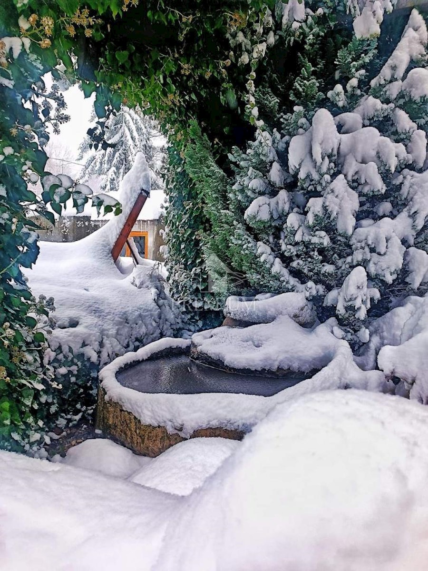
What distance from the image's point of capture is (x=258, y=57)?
94.7 inches

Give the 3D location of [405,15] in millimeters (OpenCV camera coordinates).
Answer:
(1277, -1795, 2520)

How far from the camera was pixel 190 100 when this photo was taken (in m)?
2.99

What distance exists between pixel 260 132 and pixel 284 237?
2.17 feet

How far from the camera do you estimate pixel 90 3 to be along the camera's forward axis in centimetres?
125

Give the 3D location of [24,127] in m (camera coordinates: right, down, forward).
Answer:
(-0.63, -0.53, 1.27)

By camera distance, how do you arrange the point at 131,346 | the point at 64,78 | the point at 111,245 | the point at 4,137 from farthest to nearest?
1. the point at 111,245
2. the point at 131,346
3. the point at 64,78
4. the point at 4,137

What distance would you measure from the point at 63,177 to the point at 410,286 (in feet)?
6.53

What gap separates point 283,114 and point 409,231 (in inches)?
43.2

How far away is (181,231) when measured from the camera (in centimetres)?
369

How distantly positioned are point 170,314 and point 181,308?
11.0 inches

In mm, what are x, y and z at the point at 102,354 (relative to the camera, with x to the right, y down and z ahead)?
(-745, 457, 2520)

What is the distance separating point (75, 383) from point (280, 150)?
1976 millimetres

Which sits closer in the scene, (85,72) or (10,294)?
(10,294)

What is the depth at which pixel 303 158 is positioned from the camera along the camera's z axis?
2.23 m

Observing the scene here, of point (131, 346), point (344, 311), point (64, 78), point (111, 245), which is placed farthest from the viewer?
point (111, 245)

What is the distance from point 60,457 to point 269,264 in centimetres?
155

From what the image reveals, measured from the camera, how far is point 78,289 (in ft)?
9.74

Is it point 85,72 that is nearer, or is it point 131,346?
point 85,72

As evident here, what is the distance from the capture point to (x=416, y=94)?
2.16 metres

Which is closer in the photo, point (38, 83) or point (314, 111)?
point (38, 83)

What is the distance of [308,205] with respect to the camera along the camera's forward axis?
222 centimetres

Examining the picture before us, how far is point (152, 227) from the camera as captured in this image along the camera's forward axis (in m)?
11.6
